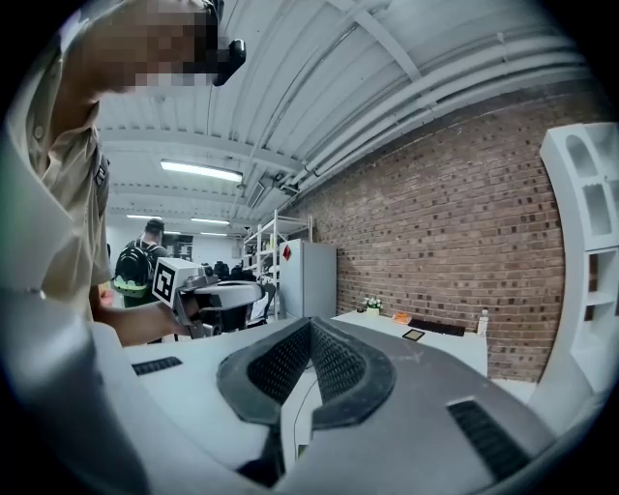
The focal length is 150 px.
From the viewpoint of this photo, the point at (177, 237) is 3.80 metres away.
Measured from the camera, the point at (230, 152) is 1.62 metres away.
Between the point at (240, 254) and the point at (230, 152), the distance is 3.68 metres.
